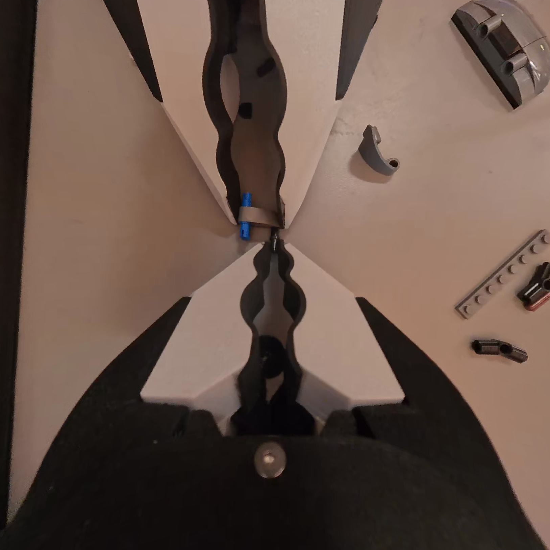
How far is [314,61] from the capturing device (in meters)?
0.094

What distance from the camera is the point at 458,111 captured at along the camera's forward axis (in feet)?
0.511

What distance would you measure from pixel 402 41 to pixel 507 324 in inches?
6.77

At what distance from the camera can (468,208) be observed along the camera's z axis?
0.154 m

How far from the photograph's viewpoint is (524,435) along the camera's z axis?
5.87 inches

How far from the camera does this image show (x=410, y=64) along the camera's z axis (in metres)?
0.157

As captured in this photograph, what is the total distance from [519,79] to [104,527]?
0.778ft

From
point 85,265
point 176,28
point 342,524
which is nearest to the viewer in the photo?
point 342,524

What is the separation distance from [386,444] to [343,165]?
14.3 centimetres

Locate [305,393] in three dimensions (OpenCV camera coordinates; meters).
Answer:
(0.008, 0.031, 0.072)

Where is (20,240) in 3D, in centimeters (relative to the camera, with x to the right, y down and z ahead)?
(-14.9, -2.0, 15.8)

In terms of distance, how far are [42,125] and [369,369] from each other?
21.9 centimetres

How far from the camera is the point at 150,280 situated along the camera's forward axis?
6.18 inches

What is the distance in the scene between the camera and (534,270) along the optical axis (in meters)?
0.152

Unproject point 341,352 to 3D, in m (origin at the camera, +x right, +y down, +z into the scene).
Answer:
(0.018, 0.021, 0.075)

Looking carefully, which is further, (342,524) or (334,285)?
(334,285)

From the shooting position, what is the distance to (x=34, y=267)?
6.23 inches

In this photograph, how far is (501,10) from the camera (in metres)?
0.146

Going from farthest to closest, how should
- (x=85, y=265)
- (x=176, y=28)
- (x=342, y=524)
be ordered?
(x=85, y=265) → (x=176, y=28) → (x=342, y=524)

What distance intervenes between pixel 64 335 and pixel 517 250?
261 mm

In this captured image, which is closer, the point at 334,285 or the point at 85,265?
the point at 334,285

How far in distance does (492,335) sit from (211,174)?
171 millimetres
